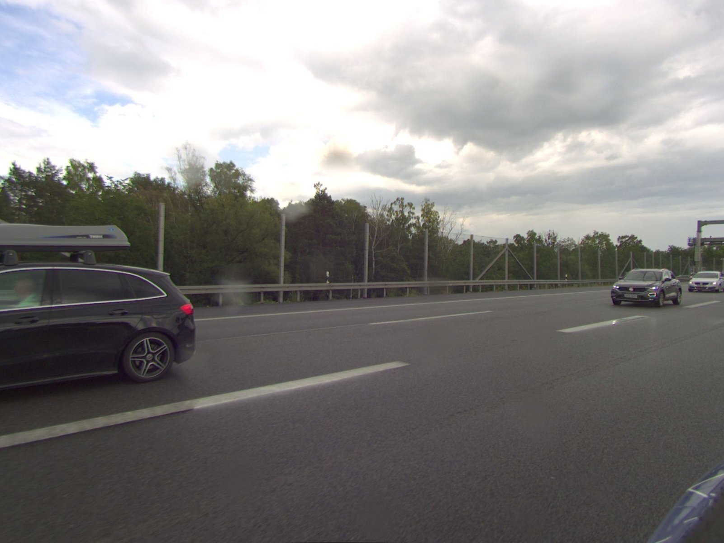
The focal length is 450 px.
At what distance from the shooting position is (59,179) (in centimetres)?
5357

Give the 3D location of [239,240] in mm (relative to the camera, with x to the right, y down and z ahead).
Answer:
(-11384, -2817, 41203)

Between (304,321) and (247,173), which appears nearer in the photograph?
(304,321)

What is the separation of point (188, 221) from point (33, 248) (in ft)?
130

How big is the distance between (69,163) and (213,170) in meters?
26.2

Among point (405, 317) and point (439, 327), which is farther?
point (405, 317)

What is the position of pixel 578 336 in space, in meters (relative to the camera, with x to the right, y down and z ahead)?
(4.66, 1.36, 9.94)

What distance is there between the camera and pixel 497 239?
37840 millimetres

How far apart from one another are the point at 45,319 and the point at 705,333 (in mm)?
12693

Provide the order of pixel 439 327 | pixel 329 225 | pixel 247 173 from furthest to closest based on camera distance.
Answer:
pixel 329 225, pixel 247 173, pixel 439 327

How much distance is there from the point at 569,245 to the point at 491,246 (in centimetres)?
1602

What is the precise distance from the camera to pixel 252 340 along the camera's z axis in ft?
29.3

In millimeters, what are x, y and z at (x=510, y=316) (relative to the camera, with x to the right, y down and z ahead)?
(4458, 1289, 13749)

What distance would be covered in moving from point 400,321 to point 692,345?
6.14m

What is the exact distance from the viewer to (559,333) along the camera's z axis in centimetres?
1033

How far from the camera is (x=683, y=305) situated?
18894mm

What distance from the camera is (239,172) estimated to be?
44.2 meters

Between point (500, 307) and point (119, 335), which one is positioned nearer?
point (119, 335)

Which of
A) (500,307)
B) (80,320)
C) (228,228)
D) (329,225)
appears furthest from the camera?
(329,225)

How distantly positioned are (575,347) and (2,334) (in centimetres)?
874

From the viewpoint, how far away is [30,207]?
43586mm

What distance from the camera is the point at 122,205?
48.6 meters

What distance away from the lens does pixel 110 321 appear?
5.34m
